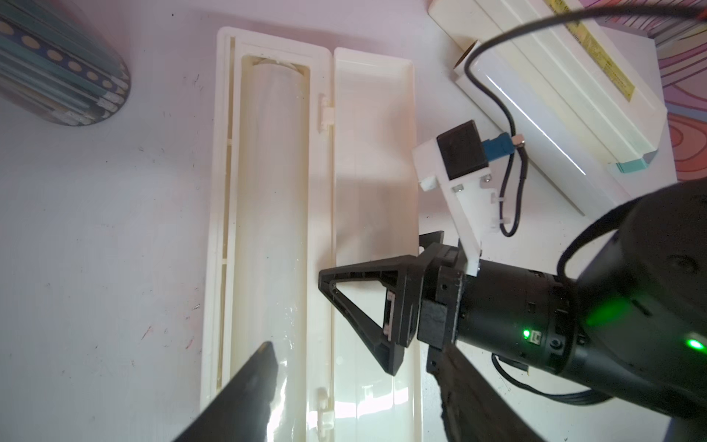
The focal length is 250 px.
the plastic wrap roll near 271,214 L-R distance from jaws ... 7 cm left
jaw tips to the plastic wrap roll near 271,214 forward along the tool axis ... 12 cm
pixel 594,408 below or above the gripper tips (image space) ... below
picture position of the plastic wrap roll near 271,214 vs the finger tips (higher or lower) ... higher
